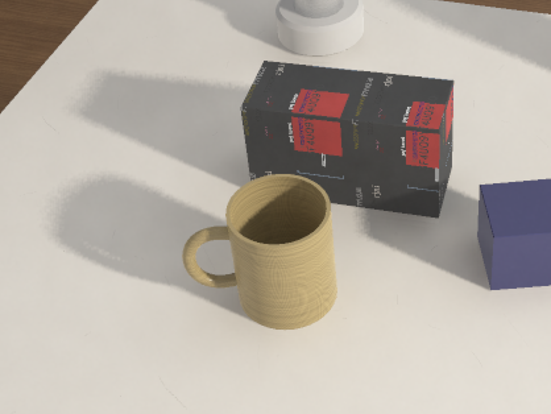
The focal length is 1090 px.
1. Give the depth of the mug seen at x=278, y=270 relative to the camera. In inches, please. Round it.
30 in
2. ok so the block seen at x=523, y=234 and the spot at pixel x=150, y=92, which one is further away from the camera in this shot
the spot at pixel x=150, y=92
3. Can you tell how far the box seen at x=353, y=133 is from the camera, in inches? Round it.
33 in
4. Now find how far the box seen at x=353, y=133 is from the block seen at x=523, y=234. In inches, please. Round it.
6 in
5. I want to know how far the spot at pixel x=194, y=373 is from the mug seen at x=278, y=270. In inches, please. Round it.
4 in
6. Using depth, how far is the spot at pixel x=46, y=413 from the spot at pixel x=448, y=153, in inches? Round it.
15 in
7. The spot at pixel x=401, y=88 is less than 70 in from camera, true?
yes
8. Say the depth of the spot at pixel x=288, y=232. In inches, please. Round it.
33 in
